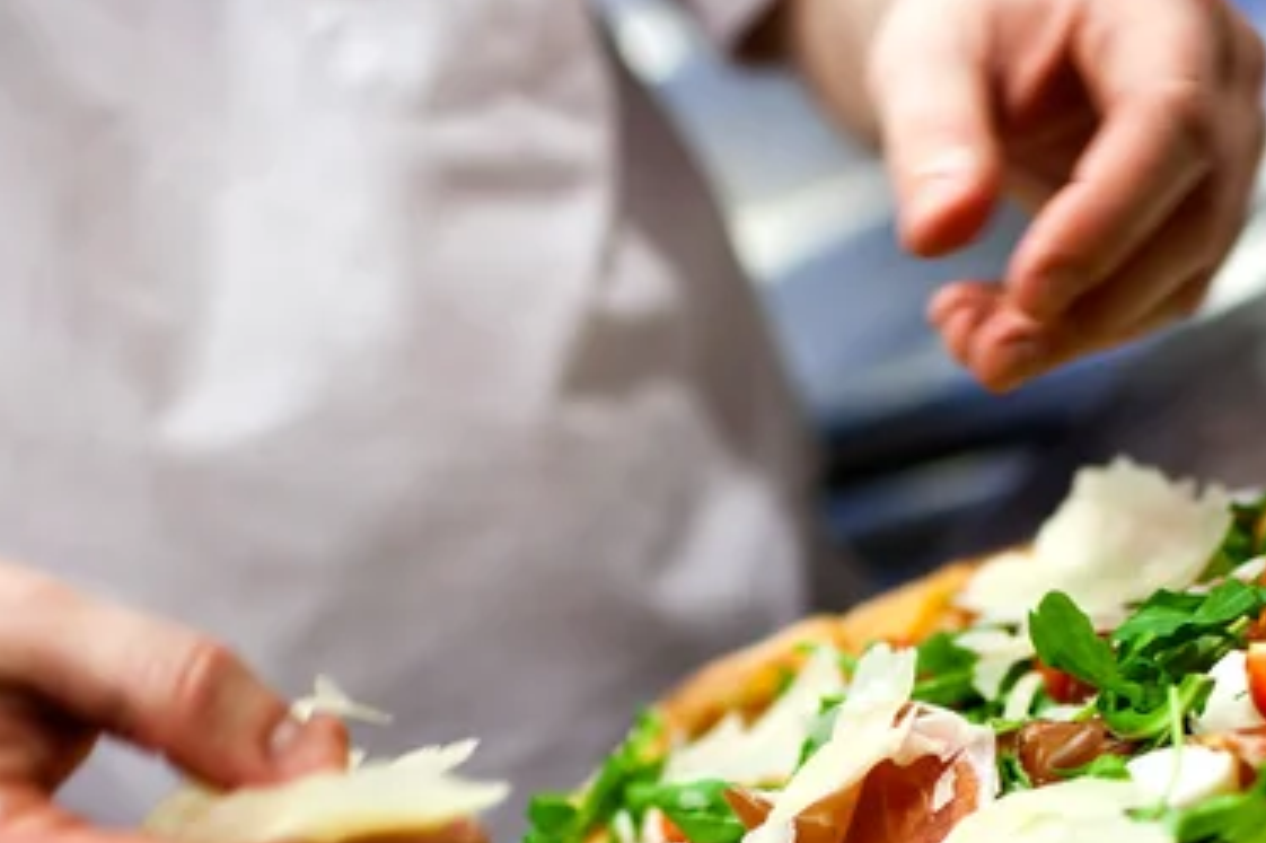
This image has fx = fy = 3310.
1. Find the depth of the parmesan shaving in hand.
~58.7 centimeters
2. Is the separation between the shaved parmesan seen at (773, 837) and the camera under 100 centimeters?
Yep
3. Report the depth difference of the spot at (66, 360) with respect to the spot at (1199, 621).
~22.4 centimeters
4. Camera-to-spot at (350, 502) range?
~88.6 centimeters
